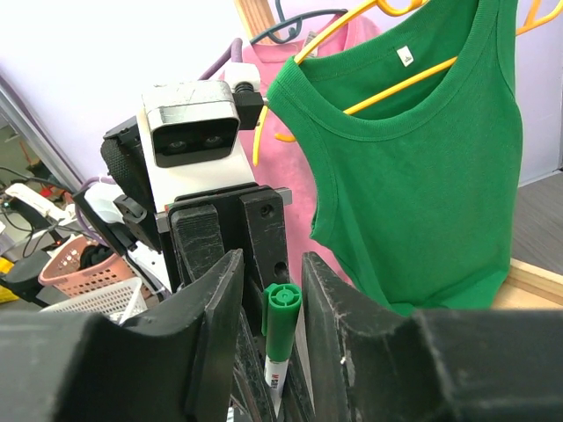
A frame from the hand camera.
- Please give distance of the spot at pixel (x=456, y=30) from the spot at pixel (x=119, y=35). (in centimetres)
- 52.6 centimetres
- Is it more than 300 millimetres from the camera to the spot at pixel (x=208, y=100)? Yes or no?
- No
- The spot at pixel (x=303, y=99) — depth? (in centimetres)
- 33.2 centimetres
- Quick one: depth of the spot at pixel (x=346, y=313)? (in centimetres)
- 7.8 centimetres
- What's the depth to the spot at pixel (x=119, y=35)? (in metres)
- 0.586 metres
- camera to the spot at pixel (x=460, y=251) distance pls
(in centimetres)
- 48.7 centimetres
